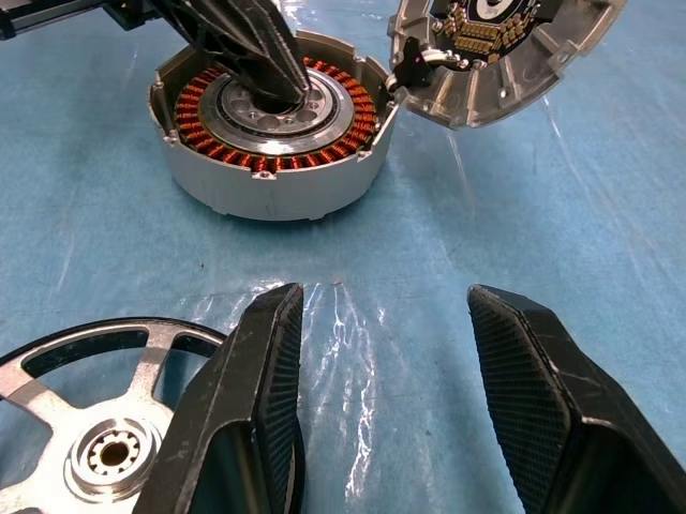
Straight-line distance, the spot at (x=155, y=424) to the spot at (x=372, y=423)? Answer in metres. Leave out the unit.
0.061

How far from the camera would you say the spot at (x=213, y=248) is? Answer in metres. Leave out the unit.
0.157

Between the spot at (x=110, y=114) and the spot at (x=155, y=424), which is further from where the shot was taken?
spot at (x=110, y=114)

